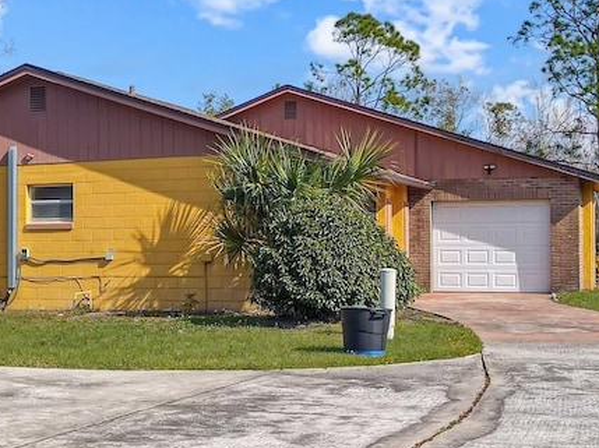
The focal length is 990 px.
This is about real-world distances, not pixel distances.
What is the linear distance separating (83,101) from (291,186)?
17.9ft

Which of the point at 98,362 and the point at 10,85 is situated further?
the point at 10,85

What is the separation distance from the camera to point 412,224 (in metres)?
23.4

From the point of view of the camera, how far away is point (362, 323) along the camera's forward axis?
11479 millimetres

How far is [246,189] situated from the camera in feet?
52.8

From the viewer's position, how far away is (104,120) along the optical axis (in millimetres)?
18773

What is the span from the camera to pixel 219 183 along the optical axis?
16752 millimetres

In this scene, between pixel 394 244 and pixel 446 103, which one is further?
pixel 446 103

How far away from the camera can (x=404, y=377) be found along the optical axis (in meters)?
9.76

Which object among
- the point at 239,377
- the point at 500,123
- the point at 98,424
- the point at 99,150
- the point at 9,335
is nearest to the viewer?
the point at 98,424

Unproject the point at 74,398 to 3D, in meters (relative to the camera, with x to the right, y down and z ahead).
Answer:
(-1.97, 1.53, 8.55)

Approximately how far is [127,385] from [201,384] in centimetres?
70

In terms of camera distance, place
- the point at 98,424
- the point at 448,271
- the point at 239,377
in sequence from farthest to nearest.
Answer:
1. the point at 448,271
2. the point at 239,377
3. the point at 98,424

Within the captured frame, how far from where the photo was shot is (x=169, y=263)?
59.8 ft

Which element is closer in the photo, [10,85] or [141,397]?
[141,397]

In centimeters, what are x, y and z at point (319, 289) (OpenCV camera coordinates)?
(28, 96, 1445)

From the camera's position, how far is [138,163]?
1843 centimetres

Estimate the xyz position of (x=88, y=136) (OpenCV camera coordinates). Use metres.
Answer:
(-4.03, -1.68, 18.86)

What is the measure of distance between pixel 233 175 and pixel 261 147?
710 millimetres

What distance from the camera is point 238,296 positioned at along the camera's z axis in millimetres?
17719

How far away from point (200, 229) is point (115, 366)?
731 centimetres

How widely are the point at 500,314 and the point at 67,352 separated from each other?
26.2 feet

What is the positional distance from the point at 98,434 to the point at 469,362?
16.6 feet
